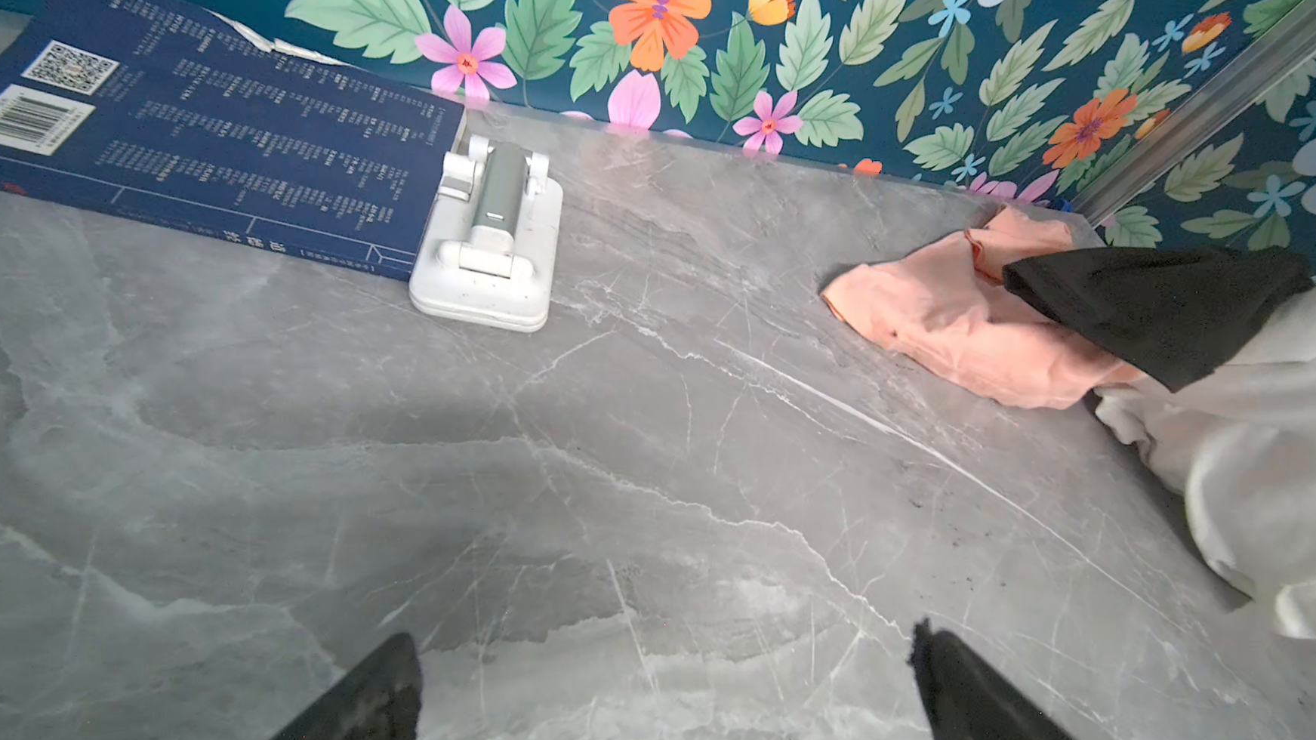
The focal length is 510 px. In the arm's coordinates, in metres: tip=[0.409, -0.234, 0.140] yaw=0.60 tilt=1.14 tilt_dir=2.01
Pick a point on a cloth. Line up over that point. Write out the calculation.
Cloth: pixel (929, 306)
Going straight down, the gripper lands at: (560, 727)
Gap right in the image ≈ 0.235 m
Gap up in the image ≈ 0.245 m
Image right, in the arm's axes = (cos(yaw), sin(yaw)) = (cos(0.60), sin(0.60)) = (0.825, 0.565)
Image up, in the arm's axes = (-sin(yaw), cos(yaw)) = (-0.565, 0.825)
Move = gap right * image right + gap up * image up = 0.235 * (0.825, 0.565) + 0.245 * (-0.565, 0.825) = (0.055, 0.335) m
New position = tip + move = (0.409, -0.234) + (0.055, 0.335) = (0.464, 0.101) m
Length of the move = sqrt(0.055^2 + 0.335^2) = 0.339 m
Lined up before the move (within 0.02 m)? 0.339 >= 0.02, so no
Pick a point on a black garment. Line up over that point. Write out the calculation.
Black garment: pixel (1170, 309)
Going straight down, the gripper lands at: (560, 727)
Gap right in the image ≈ 0.345 m
Gap up in the image ≈ 0.207 m
Image right, in the arm's axes = (cos(yaw), sin(yaw)) = (cos(0.60), sin(0.60)) = (0.825, 0.565)
Image up, in the arm's axes = (-sin(yaw), cos(yaw)) = (-0.565, 0.825)
Move = gap right * image right + gap up * image up = 0.345 * (0.825, 0.565) + 0.207 * (-0.565, 0.825) = (0.168, 0.366) m
New position = tip + move = (0.409, -0.234) + (0.168, 0.366) = (0.577, 0.132) m
Length of the move = sqrt(0.168^2 + 0.366^2) = 0.403 m
Lined up before the move (within 0.02 m)? 0.403 >= 0.02, so no
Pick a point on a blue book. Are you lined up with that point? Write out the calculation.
Blue book: pixel (143, 117)
Going straight down, the gripper lands at: (560, 727)
Gap right in the image ≈ -0.229 m
Gap up in the image ≈ 0.222 m
Image right, in the arm's axes = (cos(yaw), sin(yaw)) = (cos(0.60), sin(0.60)) = (0.825, 0.565)
Image up, in the arm's axes = (-sin(yaw), cos(yaw)) = (-0.565, 0.825)
Move = gap right * image right + gap up * image up = -0.229 * (0.825, 0.565) + 0.222 * (-0.565, 0.825) = (-0.314, 0.054) m
New position = tip + move = (0.409, -0.234) + (-0.314, 0.054) = (0.095, -0.180) m
Length of the move = sqrt((-0.314)^2 + 0.054^2) = 0.319 m
Lined up (within 0.02 m)? 0.319 >= 0.02, so no
